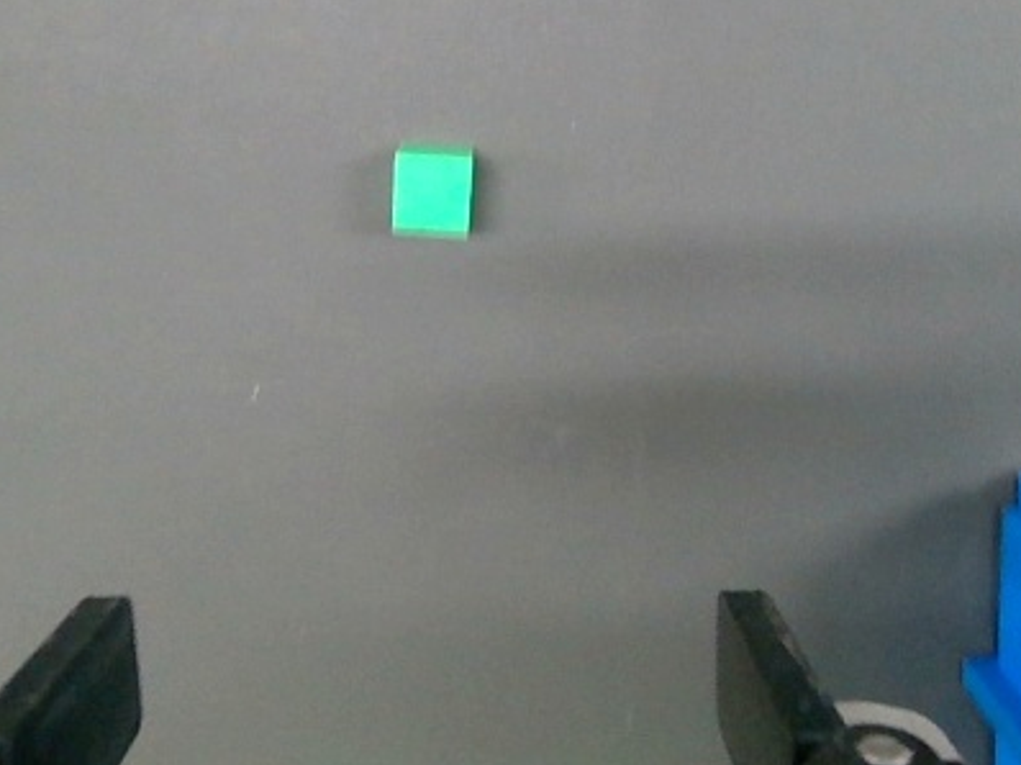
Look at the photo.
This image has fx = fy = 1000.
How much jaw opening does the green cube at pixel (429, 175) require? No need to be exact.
Around 36 millimeters.
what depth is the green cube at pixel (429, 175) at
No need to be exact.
Around 466 millimeters.
